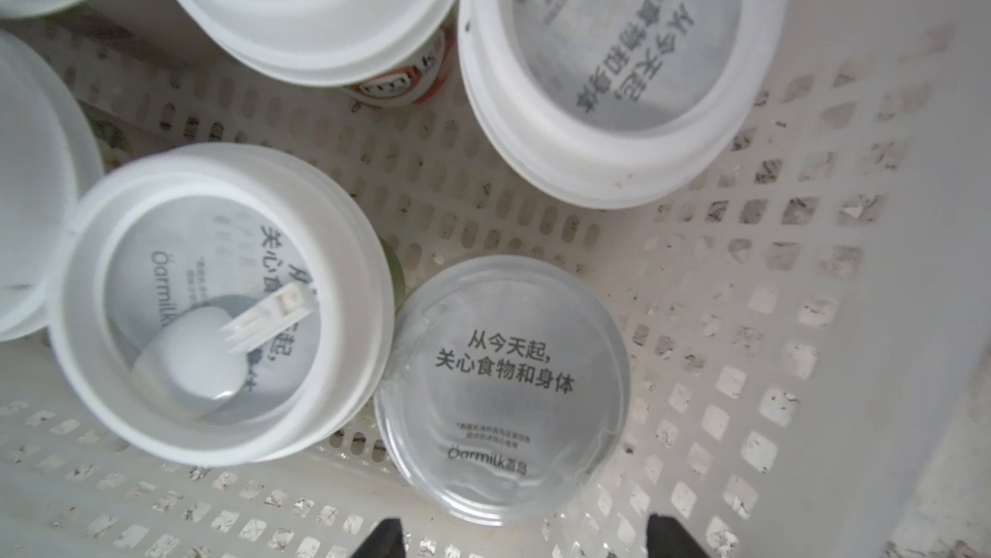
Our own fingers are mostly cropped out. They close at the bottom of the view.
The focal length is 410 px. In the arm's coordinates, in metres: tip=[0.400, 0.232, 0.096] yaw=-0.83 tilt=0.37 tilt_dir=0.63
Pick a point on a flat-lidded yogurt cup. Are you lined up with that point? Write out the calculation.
Flat-lidded yogurt cup: pixel (502, 388)
Where the gripper would land: (517, 510)
Gap right in the picture ≈ -0.004 m
Gap up in the picture ≈ 0.031 m
Picture right, in the arm's axes = (cos(yaw), sin(yaw)) = (cos(-0.83), sin(-0.83)) = (0.675, -0.738)
Picture up, in the arm's axes = (-sin(yaw), cos(yaw)) = (0.738, 0.675)
Move = gap right × picture right + gap up × picture up = -0.004 × (0.675, -0.738) + 0.031 × (0.738, 0.675) = (0.020, 0.024) m
Target = tip + move = (0.400, 0.232) + (0.020, 0.024) = (0.420, 0.256) m
Length of the move = √(0.020² + 0.024²) = 0.031 m
Lined up (within 0.02 m)? 0.031 ≥ 0.02, so no
